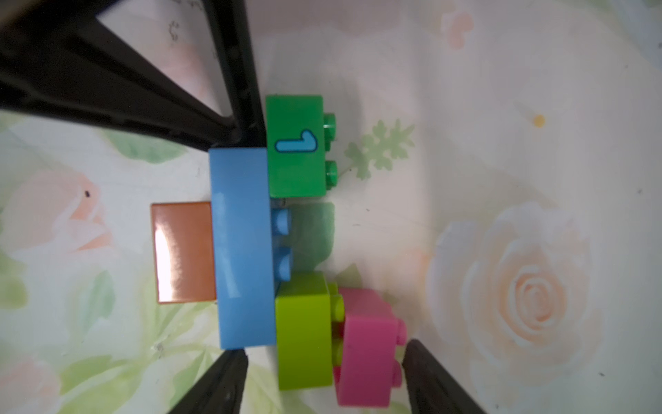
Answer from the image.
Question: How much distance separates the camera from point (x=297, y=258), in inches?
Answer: From the lens, point (x=297, y=258) is about 4.5 in away.

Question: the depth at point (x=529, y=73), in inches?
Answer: In this image, the depth of point (x=529, y=73) is roughly 4.7 in.

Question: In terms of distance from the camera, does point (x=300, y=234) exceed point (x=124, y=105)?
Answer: yes

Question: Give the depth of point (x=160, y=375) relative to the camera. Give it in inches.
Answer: In camera coordinates, point (x=160, y=375) has a depth of 4.4 in.

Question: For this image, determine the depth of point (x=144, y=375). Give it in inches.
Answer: Point (x=144, y=375) appears at a camera distance of 4.4 in.

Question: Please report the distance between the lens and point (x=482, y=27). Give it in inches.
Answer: The range from the camera to point (x=482, y=27) is 4.6 in.

